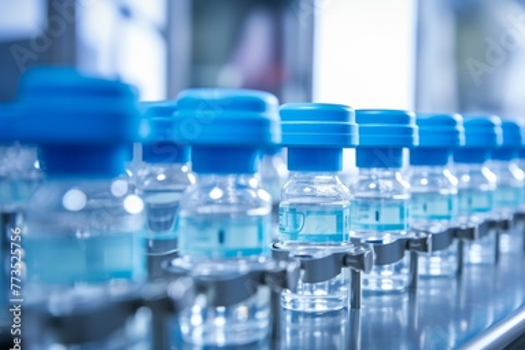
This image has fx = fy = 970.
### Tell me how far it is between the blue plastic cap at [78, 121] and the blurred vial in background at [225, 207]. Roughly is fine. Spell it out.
five centimetres

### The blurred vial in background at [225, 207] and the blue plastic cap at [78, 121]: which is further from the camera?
the blurred vial in background

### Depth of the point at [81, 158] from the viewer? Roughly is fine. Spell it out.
nineteen centimetres

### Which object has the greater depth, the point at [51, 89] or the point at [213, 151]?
the point at [213, 151]

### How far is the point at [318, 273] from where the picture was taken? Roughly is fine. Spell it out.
twenty-three centimetres

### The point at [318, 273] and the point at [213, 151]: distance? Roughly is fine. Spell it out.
four centimetres

